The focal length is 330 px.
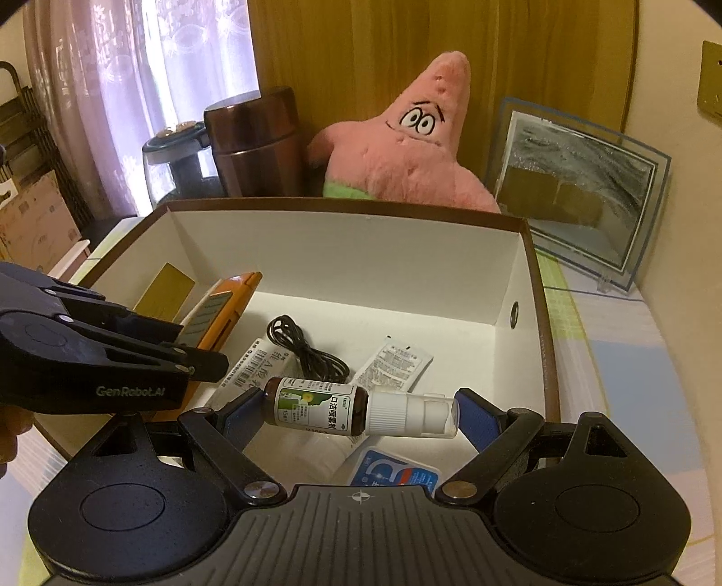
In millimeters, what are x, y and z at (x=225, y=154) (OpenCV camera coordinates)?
(-152, -178, 328)

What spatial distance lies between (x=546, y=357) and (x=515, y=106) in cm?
33.1

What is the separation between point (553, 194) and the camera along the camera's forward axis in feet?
1.10

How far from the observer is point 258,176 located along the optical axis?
34.4 centimetres

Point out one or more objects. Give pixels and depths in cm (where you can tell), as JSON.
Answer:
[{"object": "coiled black cable", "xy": [307, 347]}, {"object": "blue packet", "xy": [395, 471], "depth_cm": 19.0}, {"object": "pink star plush", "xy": [406, 153], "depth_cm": 30.1}, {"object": "brown flask", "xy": [255, 140], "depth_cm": 31.5}, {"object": "brown spray bottle", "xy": [357, 408], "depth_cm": 12.8}, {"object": "knife", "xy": [226, 304], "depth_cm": 21.3}]

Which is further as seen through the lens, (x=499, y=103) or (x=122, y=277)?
(x=499, y=103)

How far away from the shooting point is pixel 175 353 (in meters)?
0.14

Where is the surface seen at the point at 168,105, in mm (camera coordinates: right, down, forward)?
(-827, -893, 1073)

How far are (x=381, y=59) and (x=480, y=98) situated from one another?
0.13 metres

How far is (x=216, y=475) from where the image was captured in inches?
2.50

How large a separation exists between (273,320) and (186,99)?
135.5 centimetres

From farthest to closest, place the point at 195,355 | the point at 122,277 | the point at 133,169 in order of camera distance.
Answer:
the point at 133,169 → the point at 122,277 → the point at 195,355

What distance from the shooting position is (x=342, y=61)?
12.84 inches

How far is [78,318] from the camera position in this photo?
5.42 inches

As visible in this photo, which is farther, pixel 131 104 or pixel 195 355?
pixel 131 104

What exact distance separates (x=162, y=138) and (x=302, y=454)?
40.0cm

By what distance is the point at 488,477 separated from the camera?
0.06 metres

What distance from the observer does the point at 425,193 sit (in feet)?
1.02
